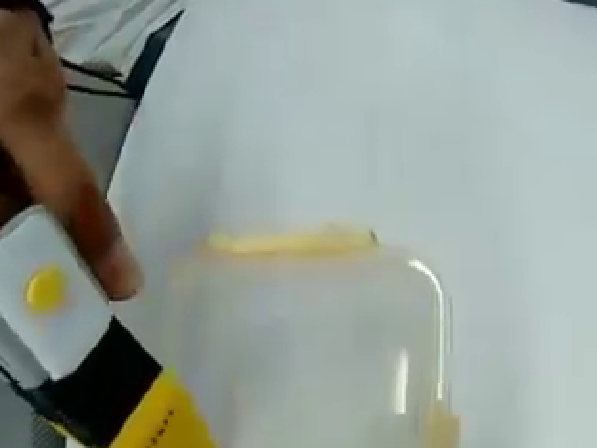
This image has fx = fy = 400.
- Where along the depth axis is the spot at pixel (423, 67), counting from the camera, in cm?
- 27.1 cm.
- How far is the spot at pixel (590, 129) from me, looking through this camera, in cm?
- 21.1 cm, roughly.
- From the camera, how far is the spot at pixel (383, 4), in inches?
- The spot at pixel (383, 4) sits about 12.9 in away.
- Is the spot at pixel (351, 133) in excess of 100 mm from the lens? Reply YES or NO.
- YES.
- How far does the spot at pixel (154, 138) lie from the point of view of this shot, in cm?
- I'd say 32.2 cm.
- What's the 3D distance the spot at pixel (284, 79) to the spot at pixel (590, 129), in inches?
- Best guess: 8.8 in.
